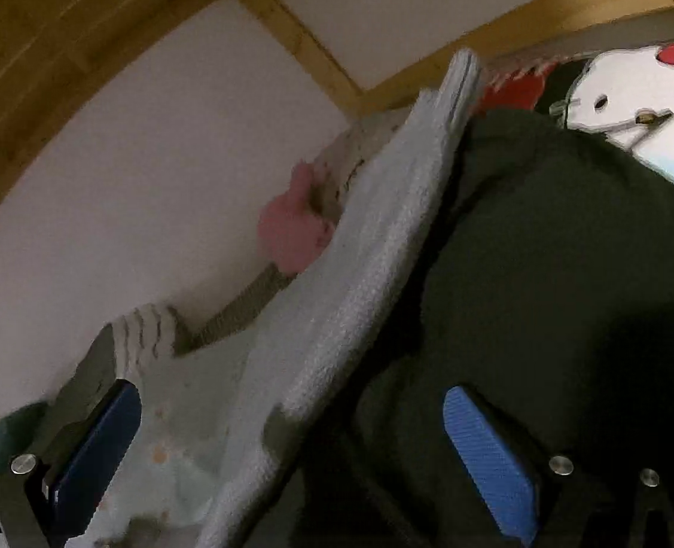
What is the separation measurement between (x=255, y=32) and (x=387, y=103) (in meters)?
0.57

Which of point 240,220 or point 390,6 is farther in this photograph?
point 240,220

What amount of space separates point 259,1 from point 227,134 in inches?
20.50

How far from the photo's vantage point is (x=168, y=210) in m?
1.11

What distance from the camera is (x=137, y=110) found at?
1006mm

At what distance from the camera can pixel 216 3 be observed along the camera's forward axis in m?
1.02

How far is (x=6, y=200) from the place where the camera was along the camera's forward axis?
0.85 meters

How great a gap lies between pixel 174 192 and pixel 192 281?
308mm

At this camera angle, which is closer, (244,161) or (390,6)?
(390,6)

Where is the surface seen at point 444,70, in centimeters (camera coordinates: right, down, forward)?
(27.2, -48.4, 76.0)

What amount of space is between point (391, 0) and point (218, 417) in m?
0.98

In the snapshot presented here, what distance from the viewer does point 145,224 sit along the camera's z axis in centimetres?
108.4

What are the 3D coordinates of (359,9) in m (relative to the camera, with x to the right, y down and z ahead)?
(0.088, -0.710, 0.800)

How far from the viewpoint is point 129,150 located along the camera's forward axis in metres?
1.02

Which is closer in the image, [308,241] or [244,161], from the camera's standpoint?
[308,241]

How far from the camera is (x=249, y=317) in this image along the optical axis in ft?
2.95

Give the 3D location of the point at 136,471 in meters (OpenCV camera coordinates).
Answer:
(-0.322, 0.328, 0.477)

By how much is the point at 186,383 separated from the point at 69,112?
99.7cm

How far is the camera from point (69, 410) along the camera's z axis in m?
0.80

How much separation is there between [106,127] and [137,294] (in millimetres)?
590

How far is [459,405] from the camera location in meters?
0.10
